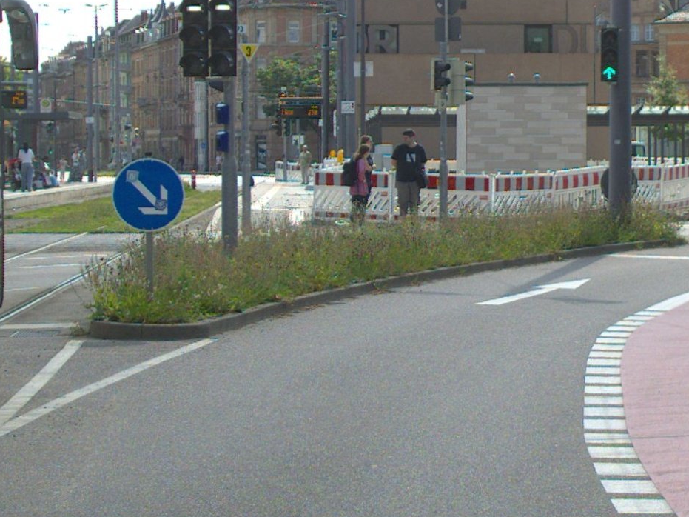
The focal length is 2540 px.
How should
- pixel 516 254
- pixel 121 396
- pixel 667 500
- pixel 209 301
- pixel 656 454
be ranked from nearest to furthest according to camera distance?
pixel 667 500
pixel 656 454
pixel 121 396
pixel 209 301
pixel 516 254

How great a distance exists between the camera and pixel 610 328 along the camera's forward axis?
73.4 ft

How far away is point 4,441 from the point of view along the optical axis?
13505 millimetres

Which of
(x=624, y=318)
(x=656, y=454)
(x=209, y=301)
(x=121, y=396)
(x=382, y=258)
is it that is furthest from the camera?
(x=382, y=258)

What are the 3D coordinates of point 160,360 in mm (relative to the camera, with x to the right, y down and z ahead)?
(-1336, 731, 18425)

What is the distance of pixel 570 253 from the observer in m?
33.3

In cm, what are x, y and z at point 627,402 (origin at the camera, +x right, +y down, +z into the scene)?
(180, 91, 1610)

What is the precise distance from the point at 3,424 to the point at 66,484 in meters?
2.73

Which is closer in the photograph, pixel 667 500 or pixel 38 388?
pixel 667 500

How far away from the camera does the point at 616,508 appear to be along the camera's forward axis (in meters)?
11.3

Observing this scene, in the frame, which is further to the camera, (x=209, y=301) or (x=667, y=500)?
(x=209, y=301)

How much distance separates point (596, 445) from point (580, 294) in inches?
521

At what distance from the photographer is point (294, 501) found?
37.3ft

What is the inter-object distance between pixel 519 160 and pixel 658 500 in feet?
148

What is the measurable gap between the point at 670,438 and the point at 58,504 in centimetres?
435

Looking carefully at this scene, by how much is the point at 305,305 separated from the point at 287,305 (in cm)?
32

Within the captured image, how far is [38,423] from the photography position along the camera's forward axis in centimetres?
1450

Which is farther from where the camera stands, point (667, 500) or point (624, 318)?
point (624, 318)

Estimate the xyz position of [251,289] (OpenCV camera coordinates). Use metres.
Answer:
(-0.79, 0.26, 21.60)

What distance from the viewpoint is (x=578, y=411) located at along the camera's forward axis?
15.6 m

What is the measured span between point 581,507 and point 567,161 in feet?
149

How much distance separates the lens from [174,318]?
20.5 m

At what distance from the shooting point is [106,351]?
19.0 metres
